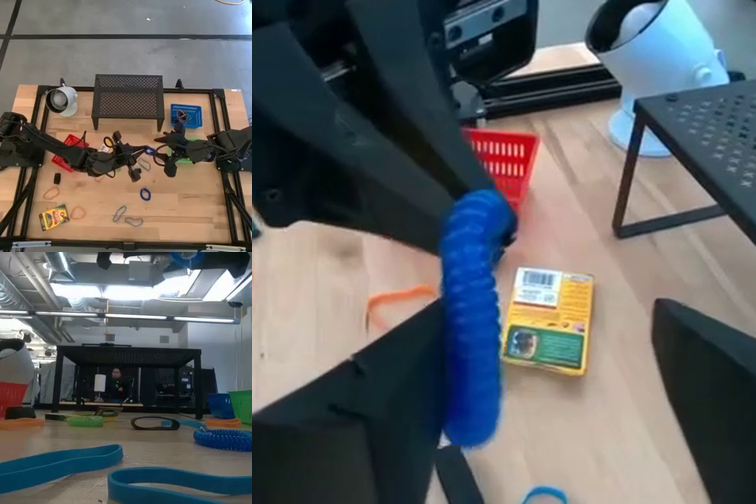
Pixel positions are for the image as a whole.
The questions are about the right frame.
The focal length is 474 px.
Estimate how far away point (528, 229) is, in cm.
49.6
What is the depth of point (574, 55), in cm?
75.9
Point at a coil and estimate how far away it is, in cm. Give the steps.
Location: (472, 315)
Endpoints: (460, 444), (482, 190)
Apparent span = sqrt((482 - 460)^2 + (444 - 190)^2) = 255 px
Actual span: about 5.5 cm
Distance from the camera = focal length * actual span / apparent span = 474 * 5.5 / 255 = 10.2 cm
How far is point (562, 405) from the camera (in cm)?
36.0
